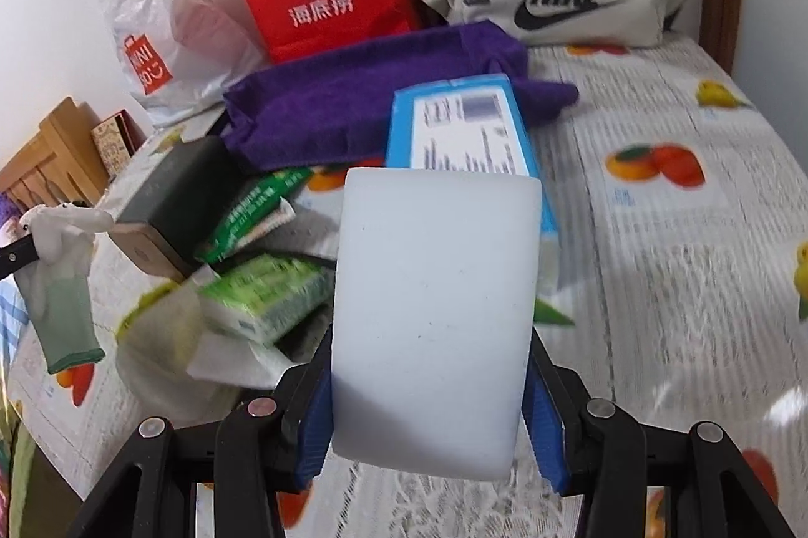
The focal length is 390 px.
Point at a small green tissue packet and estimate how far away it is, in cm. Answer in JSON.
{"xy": [269, 294], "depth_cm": 19.4}
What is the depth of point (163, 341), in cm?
19.2
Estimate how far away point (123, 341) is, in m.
0.19
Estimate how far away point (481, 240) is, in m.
0.09
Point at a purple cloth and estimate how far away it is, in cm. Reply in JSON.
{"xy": [321, 108], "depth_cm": 41.1}
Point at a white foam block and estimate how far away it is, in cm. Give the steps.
Position in the image: (439, 252)
Opposite edges: (334, 314), (531, 330)
Size in the image = sqrt((531 - 334)^2 + (330 - 314)^2) = 198 px
Physical size: about 4.9 cm
Distance from the camera = focal length * physical size / size in the image = 390 * 4.9 / 198 = 9.7 cm
